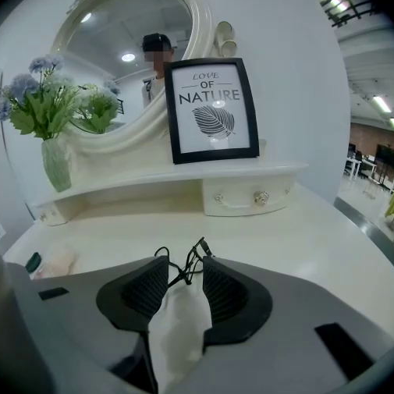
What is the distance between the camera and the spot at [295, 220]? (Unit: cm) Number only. 17.1
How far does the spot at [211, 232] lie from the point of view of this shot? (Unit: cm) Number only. 17.8
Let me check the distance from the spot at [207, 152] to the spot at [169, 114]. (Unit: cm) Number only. 9.7
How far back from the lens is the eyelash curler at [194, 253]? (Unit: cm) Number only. 14.0
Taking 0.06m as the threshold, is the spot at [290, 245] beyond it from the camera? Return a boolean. True
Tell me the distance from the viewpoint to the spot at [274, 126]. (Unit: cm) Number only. 24.3
